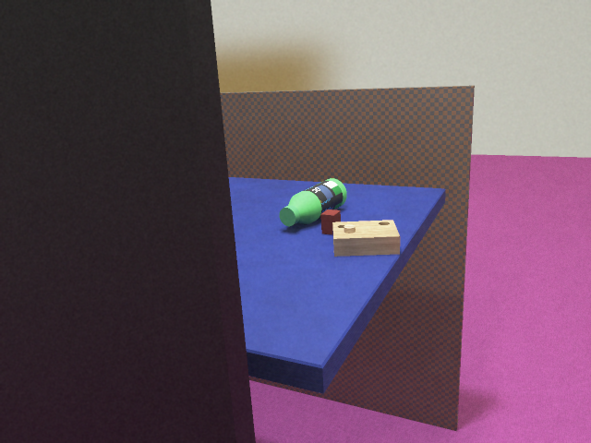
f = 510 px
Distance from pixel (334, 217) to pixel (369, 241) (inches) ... 4 inches
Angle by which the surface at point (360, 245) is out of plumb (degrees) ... 0°
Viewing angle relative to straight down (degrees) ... 72°
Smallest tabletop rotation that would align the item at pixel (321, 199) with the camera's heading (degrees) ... 34°
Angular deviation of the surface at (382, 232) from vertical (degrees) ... 89°
